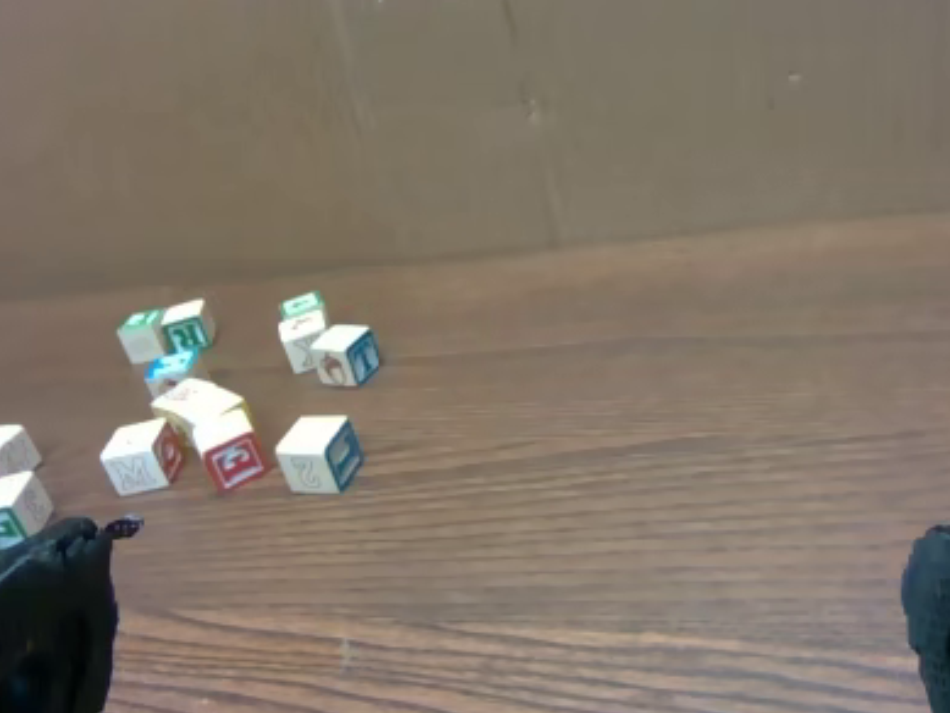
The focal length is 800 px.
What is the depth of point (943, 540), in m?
0.088
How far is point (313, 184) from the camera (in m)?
0.695
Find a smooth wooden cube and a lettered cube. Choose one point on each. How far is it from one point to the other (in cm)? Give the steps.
Smooth wooden cube: at (140, 457), depth ≈ 44.9 cm
Lettered cube: at (6, 511), depth ≈ 42.6 cm
Difference in the image plane ≈ 6.7 cm
Depth difference = 44.9 - 42.6 = 2.3 cm
Straight-line distance = sqrt(difference in the image plane^2 + depth difference^2) = sqrt(6.7^2 + 2.3^2) = 7.1 cm
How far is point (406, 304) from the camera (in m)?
0.618
